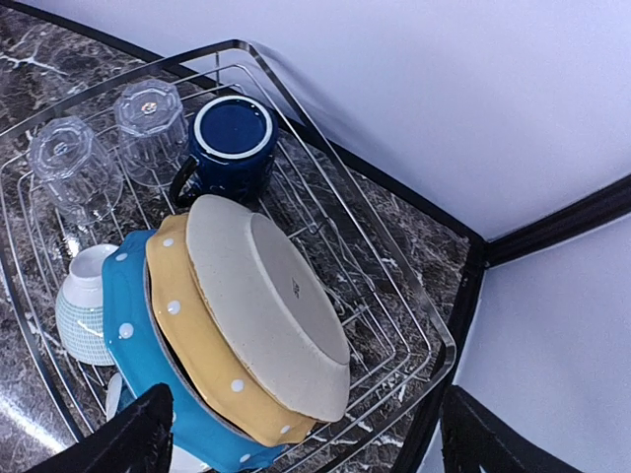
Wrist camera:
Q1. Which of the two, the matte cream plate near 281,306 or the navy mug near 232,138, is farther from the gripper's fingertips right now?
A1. The navy mug

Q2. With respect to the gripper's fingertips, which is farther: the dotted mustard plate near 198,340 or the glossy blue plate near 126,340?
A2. The glossy blue plate

